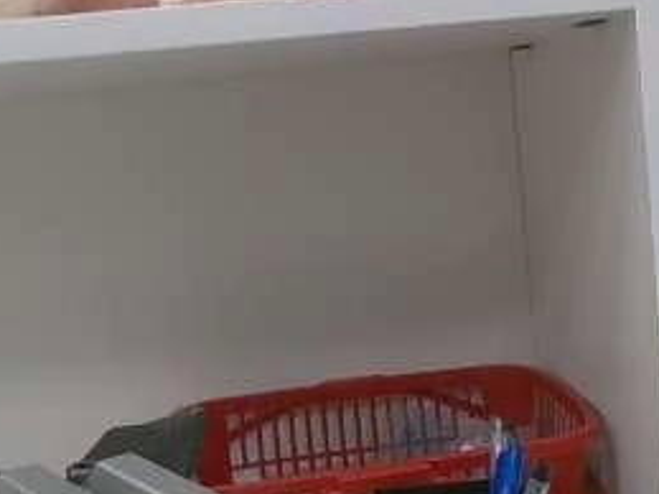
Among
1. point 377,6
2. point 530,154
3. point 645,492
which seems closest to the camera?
point 377,6

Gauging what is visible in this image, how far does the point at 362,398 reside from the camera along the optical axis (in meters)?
0.68

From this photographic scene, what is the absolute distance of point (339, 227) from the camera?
676 millimetres

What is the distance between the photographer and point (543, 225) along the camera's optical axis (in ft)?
2.08

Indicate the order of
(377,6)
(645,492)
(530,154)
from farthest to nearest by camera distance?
(530,154)
(645,492)
(377,6)

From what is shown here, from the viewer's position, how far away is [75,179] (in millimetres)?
661

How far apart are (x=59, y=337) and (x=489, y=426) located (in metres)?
0.29

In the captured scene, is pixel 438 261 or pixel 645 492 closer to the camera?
pixel 645 492

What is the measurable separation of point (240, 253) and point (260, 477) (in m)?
0.15

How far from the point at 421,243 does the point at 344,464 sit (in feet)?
0.52

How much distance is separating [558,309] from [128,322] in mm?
282

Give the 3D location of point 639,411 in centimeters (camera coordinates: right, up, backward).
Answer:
(15.6, -8.2, -49.4)

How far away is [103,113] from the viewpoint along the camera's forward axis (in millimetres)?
657

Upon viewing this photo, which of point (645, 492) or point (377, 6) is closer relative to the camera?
point (377, 6)

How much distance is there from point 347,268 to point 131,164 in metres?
0.16

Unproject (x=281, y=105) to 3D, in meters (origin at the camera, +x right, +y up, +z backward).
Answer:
(-0.032, 0.094, -0.664)

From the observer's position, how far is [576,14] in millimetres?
435

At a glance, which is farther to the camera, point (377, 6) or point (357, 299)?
point (357, 299)

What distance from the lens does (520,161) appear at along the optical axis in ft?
2.22

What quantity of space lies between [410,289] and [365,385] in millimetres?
72

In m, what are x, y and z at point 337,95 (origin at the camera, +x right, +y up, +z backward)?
(0.006, 0.102, -0.665)

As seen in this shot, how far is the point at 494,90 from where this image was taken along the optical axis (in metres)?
0.67

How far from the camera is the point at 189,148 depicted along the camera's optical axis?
66.3cm
